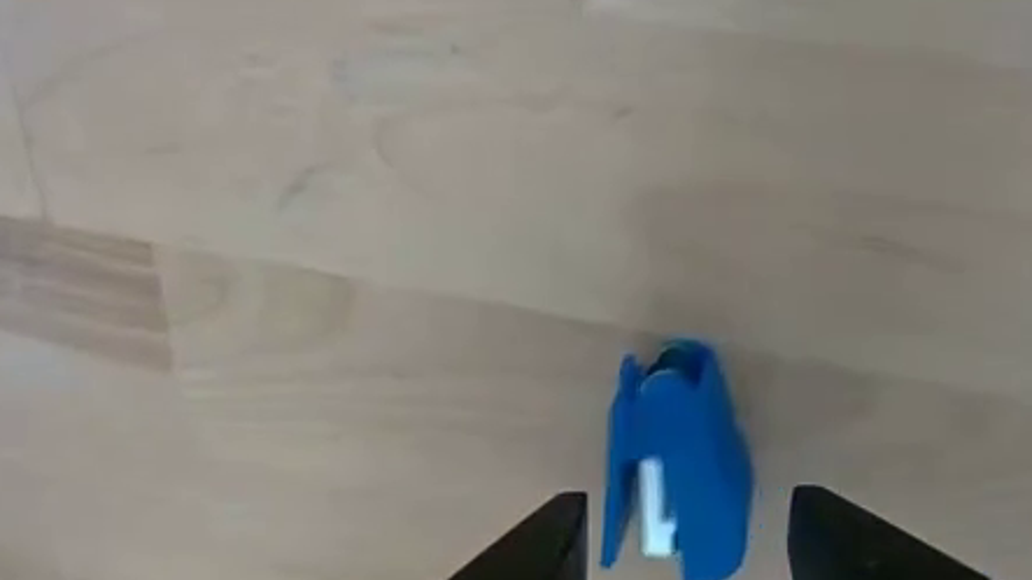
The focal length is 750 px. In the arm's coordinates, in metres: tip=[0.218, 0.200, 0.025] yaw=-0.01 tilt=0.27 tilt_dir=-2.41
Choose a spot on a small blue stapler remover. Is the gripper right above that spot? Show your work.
Small blue stapler remover: at (679, 474)
Spot straight below the gripper: (693, 479)
Offset right in the picture ≈ -0.003 m
Offset up in the picture ≈ 0.001 m
Picture right, in the arm's axes = (cos(yaw), sin(yaw)) = (cos(-0.01), sin(-0.01)) = (1.000, -0.010)
Picture up, in the arm's axes = (-sin(yaw), cos(yaw)) = (0.010, 1.000)
Move = offset right × picture right + offset up × picture up = -0.003 × (1.000, -0.010) + 0.001 × (0.010, 1.000) = (-0.003, 0.001) m
Goal = tip + move = (0.218, 0.200) + (-0.003, 0.001) = (0.215, 0.201) m
Length of the move = √((-0.003)² + 0.001²) = 0.003 m
Lined up (within 0.02 m)? 0.003 < 0.02, so yes
